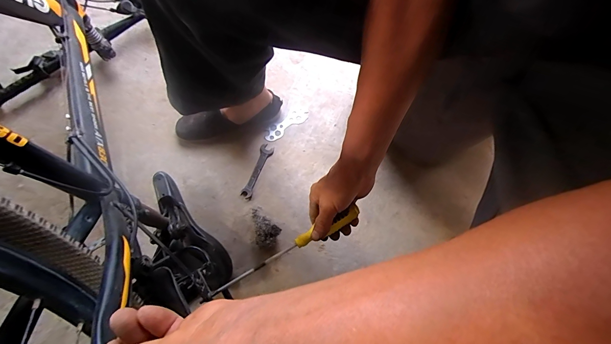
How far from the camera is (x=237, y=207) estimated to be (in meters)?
0.640

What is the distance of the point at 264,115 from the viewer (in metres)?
0.695

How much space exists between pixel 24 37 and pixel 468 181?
1249 millimetres

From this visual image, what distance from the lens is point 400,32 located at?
0.991 ft

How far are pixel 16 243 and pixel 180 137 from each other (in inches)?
19.22

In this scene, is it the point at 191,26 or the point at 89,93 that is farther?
the point at 89,93

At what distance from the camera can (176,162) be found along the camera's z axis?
699 mm

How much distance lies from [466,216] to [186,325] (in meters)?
0.611

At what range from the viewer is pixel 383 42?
31.2cm

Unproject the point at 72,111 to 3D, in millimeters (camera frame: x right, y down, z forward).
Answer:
(-345, -90, 438)

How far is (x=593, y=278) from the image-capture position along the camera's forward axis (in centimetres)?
8.5

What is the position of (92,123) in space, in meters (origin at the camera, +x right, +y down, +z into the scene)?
(-0.325, -0.074, 0.449)

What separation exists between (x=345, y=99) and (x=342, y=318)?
0.691 meters

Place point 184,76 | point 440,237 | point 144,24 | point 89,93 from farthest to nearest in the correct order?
point 144,24
point 440,237
point 89,93
point 184,76

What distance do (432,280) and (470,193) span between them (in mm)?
615

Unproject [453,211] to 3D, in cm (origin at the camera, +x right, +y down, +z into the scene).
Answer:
(31.1, 8.3, 62.0)

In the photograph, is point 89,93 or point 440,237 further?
point 440,237

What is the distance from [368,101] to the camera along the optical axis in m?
0.350

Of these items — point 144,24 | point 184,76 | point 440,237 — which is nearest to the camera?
point 184,76

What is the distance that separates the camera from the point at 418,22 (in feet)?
0.964

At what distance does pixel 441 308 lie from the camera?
95 millimetres

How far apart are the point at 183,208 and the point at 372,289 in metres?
0.552

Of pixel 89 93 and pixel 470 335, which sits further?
pixel 89 93
